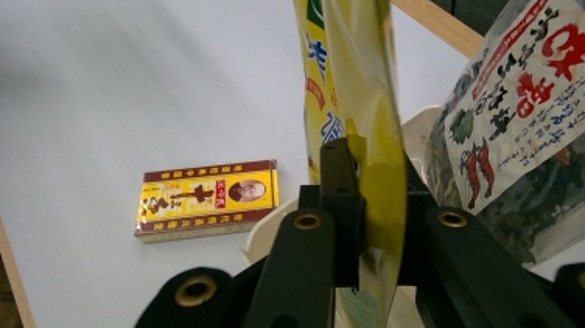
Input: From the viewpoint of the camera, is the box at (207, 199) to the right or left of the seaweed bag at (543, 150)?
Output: left
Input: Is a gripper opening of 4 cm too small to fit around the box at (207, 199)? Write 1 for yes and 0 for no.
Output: 1
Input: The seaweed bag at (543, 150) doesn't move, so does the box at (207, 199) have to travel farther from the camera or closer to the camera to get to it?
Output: closer
